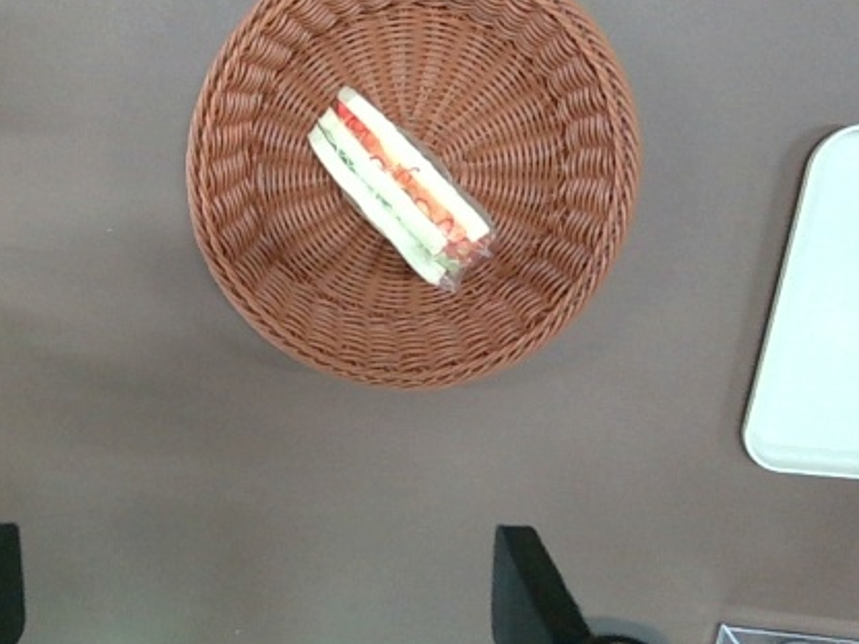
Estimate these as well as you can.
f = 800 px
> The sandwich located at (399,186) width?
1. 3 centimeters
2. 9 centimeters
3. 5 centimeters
3
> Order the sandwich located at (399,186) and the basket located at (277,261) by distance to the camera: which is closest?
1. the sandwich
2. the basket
1
